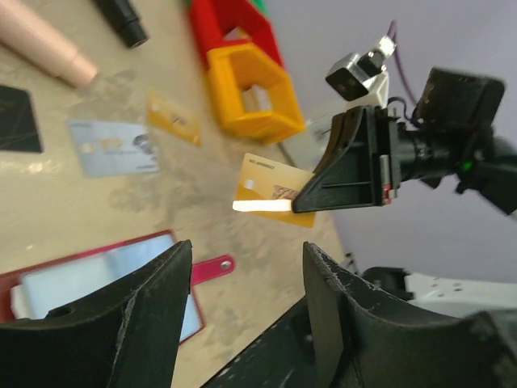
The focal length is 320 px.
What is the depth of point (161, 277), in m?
0.099
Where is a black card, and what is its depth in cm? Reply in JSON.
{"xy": [18, 129], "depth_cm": 22.9}
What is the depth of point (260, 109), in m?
0.548
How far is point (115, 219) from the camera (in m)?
0.272
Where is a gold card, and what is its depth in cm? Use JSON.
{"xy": [166, 115], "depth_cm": 37.8}
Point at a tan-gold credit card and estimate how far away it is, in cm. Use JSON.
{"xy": [270, 183], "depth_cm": 29.6}
